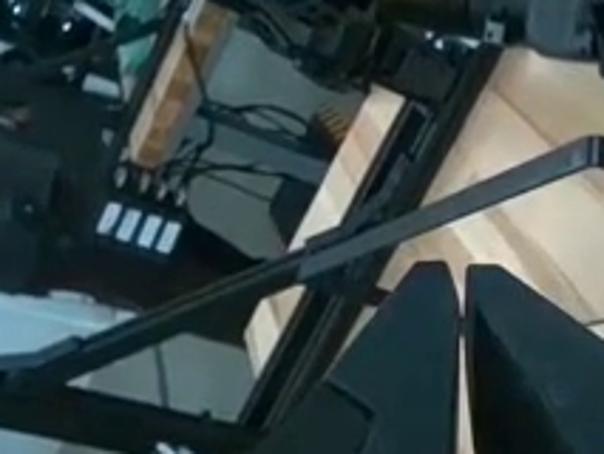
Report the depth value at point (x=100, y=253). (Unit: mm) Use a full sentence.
The distance from the camera to point (x=100, y=253) is 1931mm.
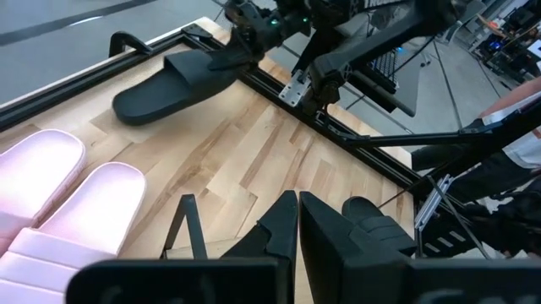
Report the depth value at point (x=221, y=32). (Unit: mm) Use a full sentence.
The distance from the camera to point (x=221, y=32) is 774mm.
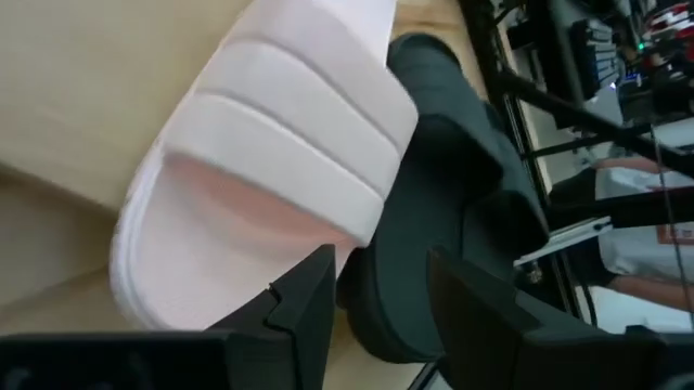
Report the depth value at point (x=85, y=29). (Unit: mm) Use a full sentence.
The distance from the camera to point (x=85, y=29) is 134mm.
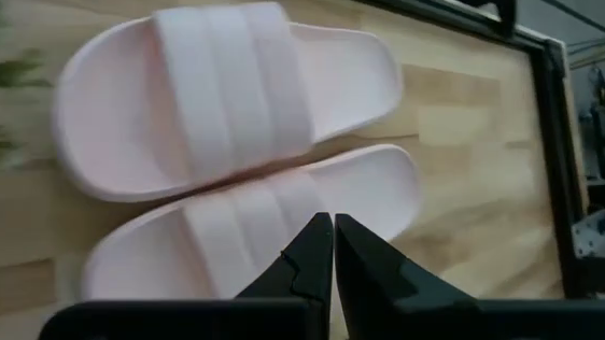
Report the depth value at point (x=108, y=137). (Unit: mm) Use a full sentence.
The distance from the camera to point (x=108, y=137) is 173mm.
